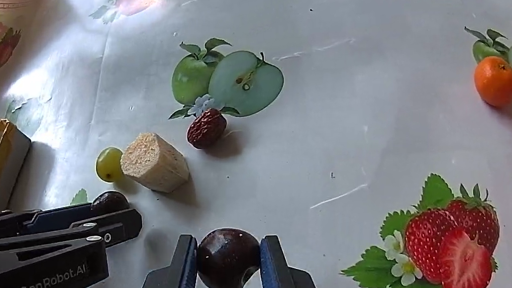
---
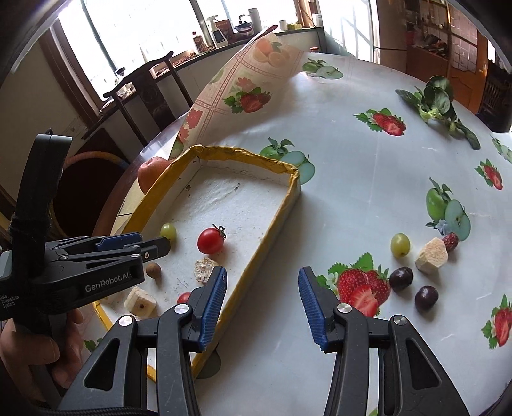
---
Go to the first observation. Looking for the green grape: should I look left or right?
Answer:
left
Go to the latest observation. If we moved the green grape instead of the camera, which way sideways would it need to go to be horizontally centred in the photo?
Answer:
left
